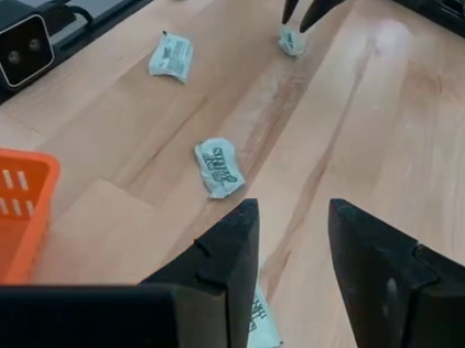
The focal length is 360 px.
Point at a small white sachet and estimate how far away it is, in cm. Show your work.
Pixel: (171, 60)
Endpoints: (155, 52), (191, 61)
Apparent span = √((191 - 155)² + (61 - 52)²) = 37 px
Real span ≈ 3.2 cm
Distance from the camera = focal length × real span / apparent span = 360 × 3.2 / 37 = 31.1 cm
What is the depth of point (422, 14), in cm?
51.2
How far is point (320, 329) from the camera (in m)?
0.221
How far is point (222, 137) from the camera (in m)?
0.287
